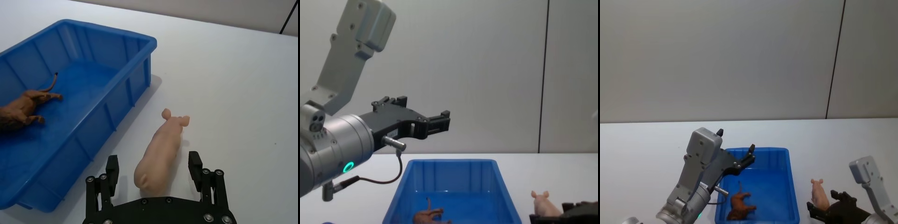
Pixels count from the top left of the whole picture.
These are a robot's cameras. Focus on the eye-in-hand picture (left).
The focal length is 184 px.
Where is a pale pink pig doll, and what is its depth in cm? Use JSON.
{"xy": [160, 154], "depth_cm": 16.4}
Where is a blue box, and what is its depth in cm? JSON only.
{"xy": [107, 33], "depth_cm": 27.3}
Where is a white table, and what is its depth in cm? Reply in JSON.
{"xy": [233, 70], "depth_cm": 31.0}
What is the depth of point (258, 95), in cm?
27.0
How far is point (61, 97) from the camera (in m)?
0.275
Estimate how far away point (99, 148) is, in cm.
22.0
